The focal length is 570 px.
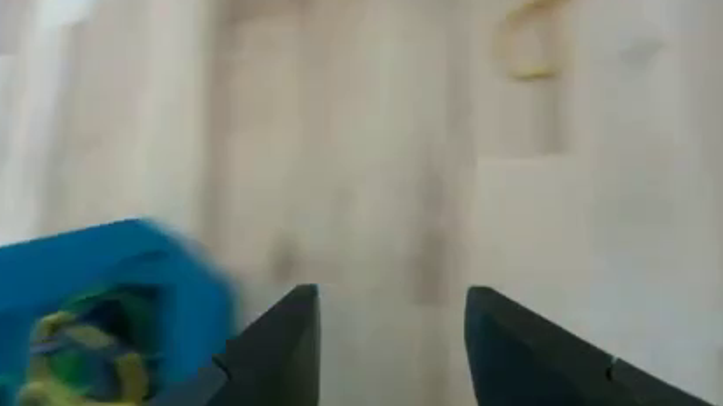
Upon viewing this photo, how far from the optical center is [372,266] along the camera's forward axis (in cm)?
25.0

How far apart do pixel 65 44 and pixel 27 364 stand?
0.188 m

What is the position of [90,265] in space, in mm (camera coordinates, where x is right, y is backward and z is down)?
(-119, -243, 27)

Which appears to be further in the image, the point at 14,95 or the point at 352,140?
the point at 14,95

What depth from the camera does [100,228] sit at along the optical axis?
0.213 m

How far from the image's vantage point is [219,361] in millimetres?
73

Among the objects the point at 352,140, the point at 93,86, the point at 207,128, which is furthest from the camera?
the point at 93,86

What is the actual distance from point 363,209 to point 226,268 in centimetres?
7.1

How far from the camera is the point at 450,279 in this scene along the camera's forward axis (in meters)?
0.240

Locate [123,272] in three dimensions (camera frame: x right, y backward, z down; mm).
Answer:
(-106, -249, 31)

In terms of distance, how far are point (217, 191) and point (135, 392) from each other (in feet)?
0.330

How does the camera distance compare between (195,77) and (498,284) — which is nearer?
(498,284)

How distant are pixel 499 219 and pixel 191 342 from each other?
134 millimetres

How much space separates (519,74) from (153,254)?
0.586 feet

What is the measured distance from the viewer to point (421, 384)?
0.758 ft

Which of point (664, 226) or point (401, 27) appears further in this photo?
point (401, 27)

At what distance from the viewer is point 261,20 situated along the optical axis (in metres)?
0.304

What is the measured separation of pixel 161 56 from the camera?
1.035 feet

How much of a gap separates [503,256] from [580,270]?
0.030m

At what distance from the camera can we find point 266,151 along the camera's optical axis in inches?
11.05

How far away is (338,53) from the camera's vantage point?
11.26 inches

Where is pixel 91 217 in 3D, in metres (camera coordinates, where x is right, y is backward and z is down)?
(-0.144, -0.297, 0.008)

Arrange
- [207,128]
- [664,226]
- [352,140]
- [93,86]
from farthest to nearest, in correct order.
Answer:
[93,86]
[207,128]
[352,140]
[664,226]
